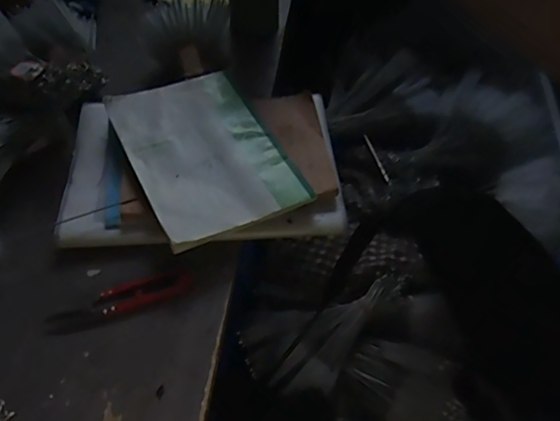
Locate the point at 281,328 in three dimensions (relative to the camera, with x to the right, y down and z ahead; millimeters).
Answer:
(1, 126, 558)

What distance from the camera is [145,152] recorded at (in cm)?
49.3

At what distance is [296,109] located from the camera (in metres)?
0.546

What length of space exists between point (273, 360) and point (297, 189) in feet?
0.613

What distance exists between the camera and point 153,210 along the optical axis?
451 mm

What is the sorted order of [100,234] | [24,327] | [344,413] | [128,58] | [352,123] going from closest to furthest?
[24,327] < [100,234] < [344,413] < [128,58] < [352,123]

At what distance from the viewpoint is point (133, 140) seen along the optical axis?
50.0 cm

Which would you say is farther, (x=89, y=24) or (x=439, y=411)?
(x=89, y=24)

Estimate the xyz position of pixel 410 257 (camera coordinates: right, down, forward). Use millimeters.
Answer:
(146, 52, 585)

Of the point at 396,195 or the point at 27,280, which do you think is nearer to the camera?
the point at 27,280

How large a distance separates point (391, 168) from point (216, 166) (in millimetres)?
258

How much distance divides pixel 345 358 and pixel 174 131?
0.288 meters

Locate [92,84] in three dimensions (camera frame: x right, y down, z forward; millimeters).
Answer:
(-204, -136, 568)

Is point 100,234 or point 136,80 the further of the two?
point 136,80

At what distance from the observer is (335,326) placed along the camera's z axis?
554 mm

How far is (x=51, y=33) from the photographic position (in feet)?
1.852

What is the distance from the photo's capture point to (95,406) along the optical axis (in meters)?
0.380

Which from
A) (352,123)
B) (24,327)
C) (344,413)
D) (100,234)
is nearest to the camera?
(24,327)

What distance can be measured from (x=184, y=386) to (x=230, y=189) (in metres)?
0.174

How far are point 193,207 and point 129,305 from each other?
3.84 inches

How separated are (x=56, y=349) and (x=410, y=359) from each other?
1.027 feet

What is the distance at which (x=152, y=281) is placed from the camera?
443 millimetres

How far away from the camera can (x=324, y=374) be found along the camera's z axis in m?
0.529
